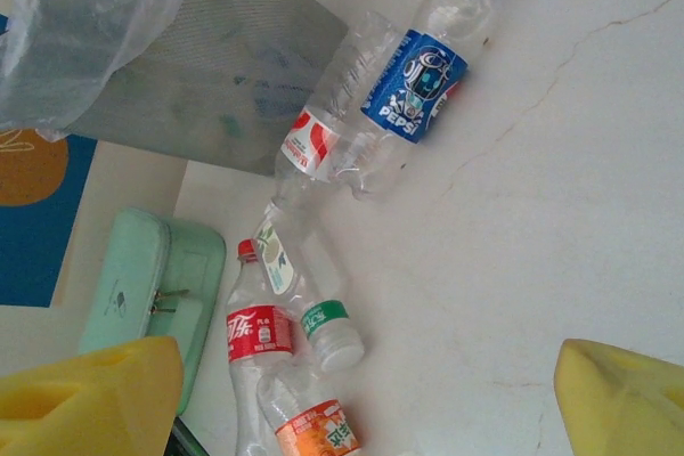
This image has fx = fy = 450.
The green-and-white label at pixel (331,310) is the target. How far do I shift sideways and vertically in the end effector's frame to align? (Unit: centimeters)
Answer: left 2.9 cm / down 17.5 cm
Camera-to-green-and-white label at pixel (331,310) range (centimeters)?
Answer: 36.9 cm
